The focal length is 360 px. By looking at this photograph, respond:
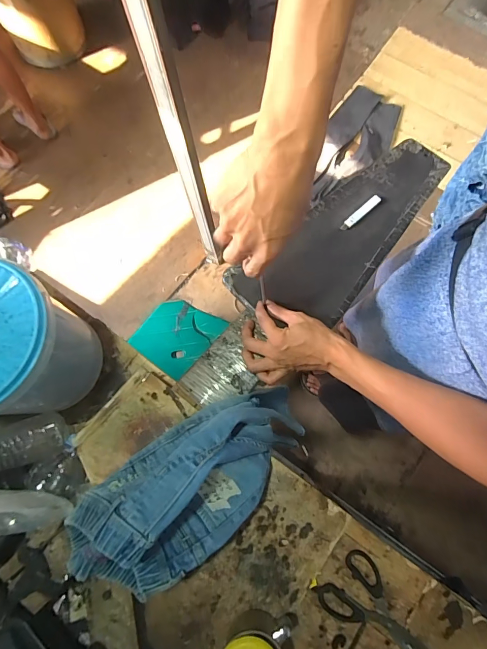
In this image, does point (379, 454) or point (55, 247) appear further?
point (55, 247)

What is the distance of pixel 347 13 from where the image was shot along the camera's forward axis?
0.253 metres

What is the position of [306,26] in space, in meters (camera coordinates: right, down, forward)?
(0.045, -0.204, 0.257)

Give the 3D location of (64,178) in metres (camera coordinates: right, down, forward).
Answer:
(-0.885, -0.721, 1.945)

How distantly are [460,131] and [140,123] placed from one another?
5.638ft

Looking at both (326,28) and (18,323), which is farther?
(18,323)

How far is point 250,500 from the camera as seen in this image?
0.510m

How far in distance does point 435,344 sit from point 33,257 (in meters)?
1.790

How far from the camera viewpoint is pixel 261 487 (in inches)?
20.66

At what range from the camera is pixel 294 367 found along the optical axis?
0.537m

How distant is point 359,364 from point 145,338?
74.4 centimetres

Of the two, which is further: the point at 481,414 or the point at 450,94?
the point at 450,94

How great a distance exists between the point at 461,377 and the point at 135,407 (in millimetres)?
459

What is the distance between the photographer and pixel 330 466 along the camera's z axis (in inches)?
52.88

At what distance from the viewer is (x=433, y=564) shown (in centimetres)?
117.7

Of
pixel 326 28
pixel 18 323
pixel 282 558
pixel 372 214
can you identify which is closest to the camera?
pixel 326 28

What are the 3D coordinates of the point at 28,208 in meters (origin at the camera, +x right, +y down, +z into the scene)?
(-1.045, -0.557, 1.909)

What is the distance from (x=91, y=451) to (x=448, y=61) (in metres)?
2.807

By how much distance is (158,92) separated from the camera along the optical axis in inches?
35.53

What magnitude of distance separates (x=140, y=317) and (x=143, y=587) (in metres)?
1.238

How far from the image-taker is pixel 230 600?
0.526 meters

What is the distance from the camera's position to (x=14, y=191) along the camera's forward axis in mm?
1957

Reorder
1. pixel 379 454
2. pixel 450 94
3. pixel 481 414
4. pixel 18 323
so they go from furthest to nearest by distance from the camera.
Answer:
pixel 450 94 > pixel 379 454 > pixel 18 323 > pixel 481 414
